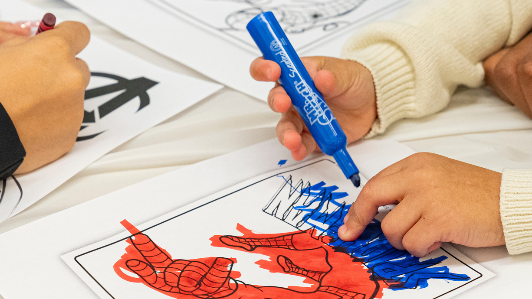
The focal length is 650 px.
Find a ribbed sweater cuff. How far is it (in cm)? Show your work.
Location: (388, 81)
Edge pixels: (378, 42), (396, 120)
Span in the image = √((396 - 378)² + (120 - 42)²) = 80 px
Actual span ≈ 5.5 cm
Distance = focal length · actual span / span in the image = 650 · 5.5 / 80 = 44.7 cm
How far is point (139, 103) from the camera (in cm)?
46.3
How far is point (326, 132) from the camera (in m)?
0.38
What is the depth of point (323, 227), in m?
0.37
